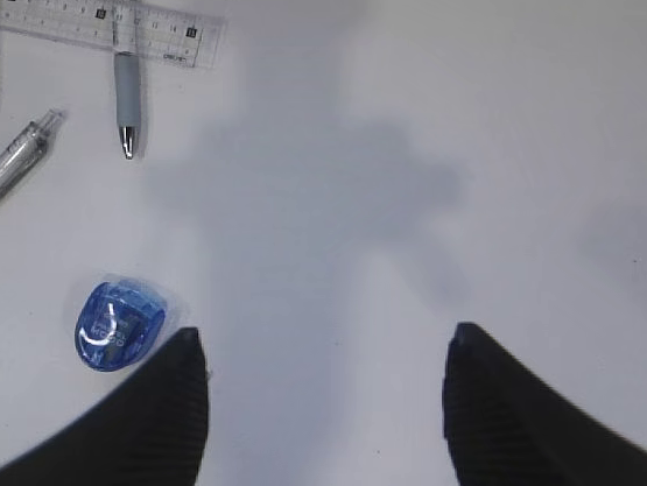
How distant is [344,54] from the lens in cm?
30.6

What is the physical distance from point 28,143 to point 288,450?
20.9 cm

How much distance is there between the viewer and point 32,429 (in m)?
0.303

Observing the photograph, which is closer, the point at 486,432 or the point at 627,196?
the point at 486,432

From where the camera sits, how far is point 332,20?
30.7 centimetres

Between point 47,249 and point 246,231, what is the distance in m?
0.107

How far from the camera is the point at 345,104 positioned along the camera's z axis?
0.304 meters

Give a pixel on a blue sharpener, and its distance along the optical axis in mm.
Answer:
(121, 324), 285 mm

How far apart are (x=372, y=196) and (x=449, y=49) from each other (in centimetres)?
8.9

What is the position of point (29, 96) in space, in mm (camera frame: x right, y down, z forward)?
(-160, -80, 313)

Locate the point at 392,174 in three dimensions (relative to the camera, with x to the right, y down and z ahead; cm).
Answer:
(3.6, -3.6, 30.1)

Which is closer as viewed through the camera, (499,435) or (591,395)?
(499,435)

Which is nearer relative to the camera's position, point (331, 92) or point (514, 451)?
point (514, 451)

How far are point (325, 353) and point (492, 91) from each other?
0.163 metres

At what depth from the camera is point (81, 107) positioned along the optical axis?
0.311m

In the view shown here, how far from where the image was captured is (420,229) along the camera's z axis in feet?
0.980

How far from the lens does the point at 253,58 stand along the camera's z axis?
1.012 ft

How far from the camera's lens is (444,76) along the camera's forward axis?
30.2 centimetres
